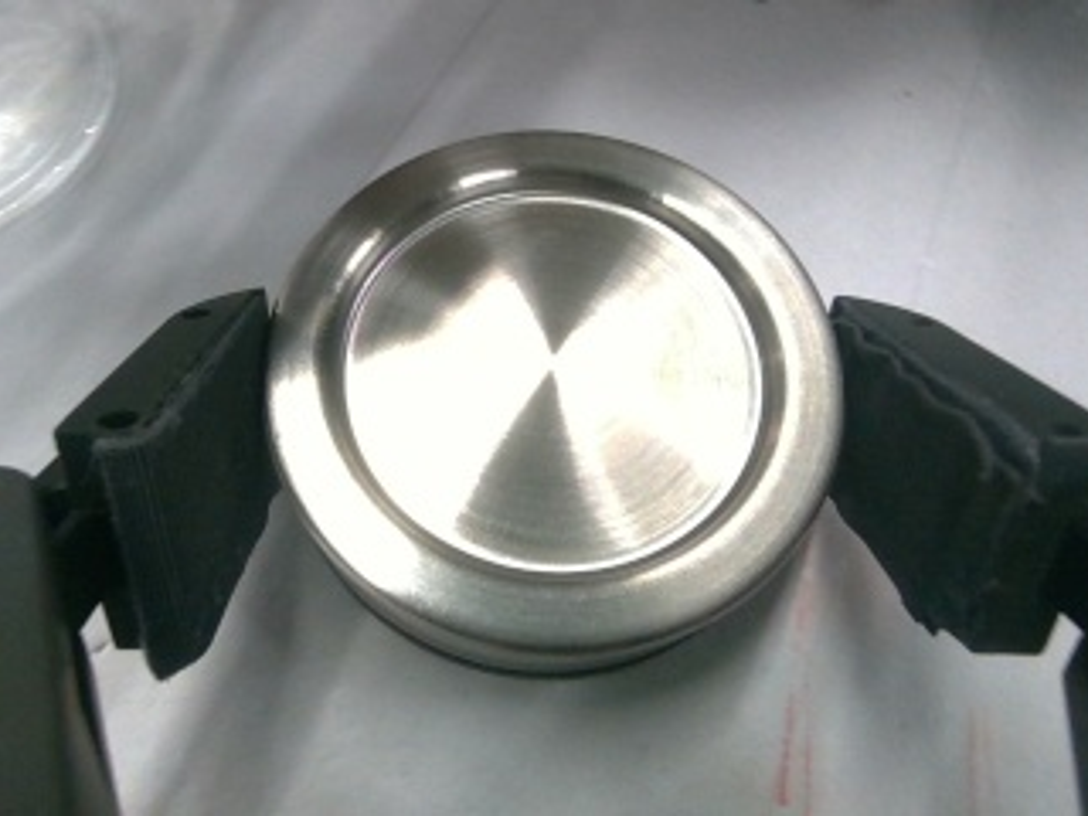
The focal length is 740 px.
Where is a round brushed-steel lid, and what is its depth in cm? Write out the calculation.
Position in the image: (555, 382)
Edge pixels: (306, 519), (802, 271)
Size in the image = √((802 − 306)² + (519 − 271)²) = 555 px
True size ≈ 6.5 cm
Distance from the camera = focal length × true size / size in the image = 740 × 6.5 / 555 = 8.7 cm
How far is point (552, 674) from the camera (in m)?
0.09
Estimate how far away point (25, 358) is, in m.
0.11
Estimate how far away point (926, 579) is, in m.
0.08
